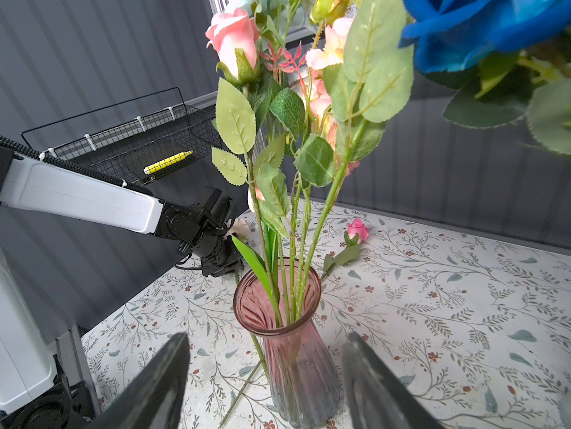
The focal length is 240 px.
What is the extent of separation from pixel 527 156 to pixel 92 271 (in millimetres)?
991

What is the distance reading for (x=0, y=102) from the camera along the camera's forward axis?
1.366 ft

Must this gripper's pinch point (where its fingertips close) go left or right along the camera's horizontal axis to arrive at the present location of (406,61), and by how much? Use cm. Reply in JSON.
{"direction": "right", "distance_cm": 8.0}

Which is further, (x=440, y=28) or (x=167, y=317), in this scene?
(x=167, y=317)

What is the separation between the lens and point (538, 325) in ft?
1.309

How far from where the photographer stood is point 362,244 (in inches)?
24.12

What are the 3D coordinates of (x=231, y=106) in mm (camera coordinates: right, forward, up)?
(-57, 240, 104)

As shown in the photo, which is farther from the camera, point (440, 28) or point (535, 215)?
point (535, 215)

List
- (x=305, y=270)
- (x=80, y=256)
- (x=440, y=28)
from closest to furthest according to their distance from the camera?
1. (x=440, y=28)
2. (x=305, y=270)
3. (x=80, y=256)

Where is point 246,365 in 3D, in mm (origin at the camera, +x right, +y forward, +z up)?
(-71, 427, -250)

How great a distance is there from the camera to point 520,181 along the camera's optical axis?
0.506m

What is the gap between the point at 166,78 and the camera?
637 mm

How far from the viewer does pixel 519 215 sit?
1.762 feet

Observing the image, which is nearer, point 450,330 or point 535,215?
point 450,330

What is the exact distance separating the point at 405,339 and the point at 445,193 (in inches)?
13.94

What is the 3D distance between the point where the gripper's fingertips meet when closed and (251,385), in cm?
37.6

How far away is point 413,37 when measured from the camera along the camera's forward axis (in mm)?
110

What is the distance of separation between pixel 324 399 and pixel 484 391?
8.40 inches

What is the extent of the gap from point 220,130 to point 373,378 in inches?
9.45

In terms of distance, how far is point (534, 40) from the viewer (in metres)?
0.093

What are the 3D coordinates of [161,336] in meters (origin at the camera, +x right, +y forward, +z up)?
(-0.272, 0.509, -0.249)

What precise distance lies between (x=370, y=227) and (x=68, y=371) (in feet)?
2.497

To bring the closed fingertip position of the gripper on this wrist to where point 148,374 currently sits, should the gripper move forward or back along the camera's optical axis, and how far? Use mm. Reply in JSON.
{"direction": "back", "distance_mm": 29}

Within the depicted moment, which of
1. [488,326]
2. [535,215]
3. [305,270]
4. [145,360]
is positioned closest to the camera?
[305,270]

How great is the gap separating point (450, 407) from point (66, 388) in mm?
528

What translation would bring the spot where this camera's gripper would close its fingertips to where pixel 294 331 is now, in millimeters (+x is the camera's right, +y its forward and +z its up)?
(17, 140, -57)

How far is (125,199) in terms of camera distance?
1.095ft
